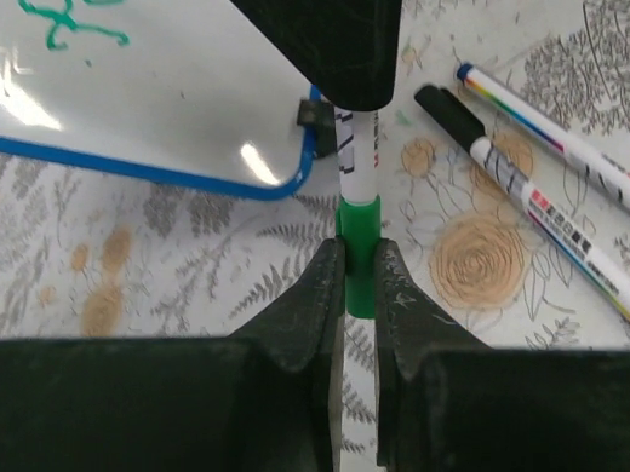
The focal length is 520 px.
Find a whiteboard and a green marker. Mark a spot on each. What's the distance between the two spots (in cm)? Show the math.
Whiteboard: pixel (52, 45), depth ≈ 22.1 cm
Green marker: pixel (359, 212), depth ≈ 13.5 cm
Offset across the image ≈ 14.9 cm
Depth offset = 22.1 - 13.5 = 8.6 cm
Total distance = √(offset across the image² + depth offset²) = √(14.9² + 8.6²) = 17.2 cm
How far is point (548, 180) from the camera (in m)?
0.202
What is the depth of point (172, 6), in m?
0.245
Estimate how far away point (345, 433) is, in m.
0.208
